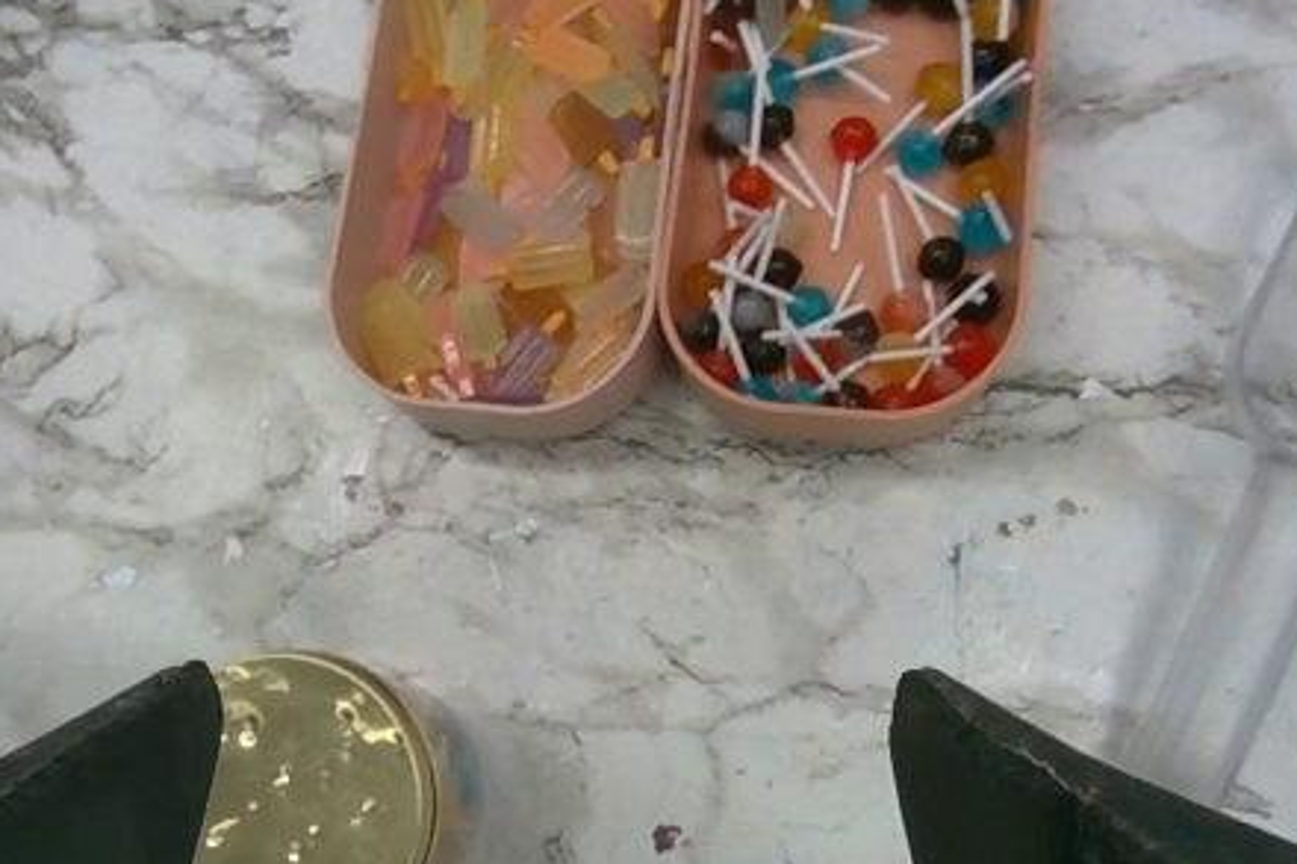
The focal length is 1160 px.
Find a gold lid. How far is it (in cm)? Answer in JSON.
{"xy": [319, 824], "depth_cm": 30.1}
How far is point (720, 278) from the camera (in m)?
0.358
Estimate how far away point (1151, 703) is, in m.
0.333
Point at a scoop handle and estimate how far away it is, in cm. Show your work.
Location: (1280, 544)
Edge pixels: (1195, 607), (1291, 651)
Apparent span = √((1291 − 1195)² + (651 − 607)²) = 106 px
Actual span ≈ 2.7 cm
Distance = focal length × actual span / apparent span = 1160 × 2.7 / 106 = 29.5 cm
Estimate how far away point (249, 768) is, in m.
0.306
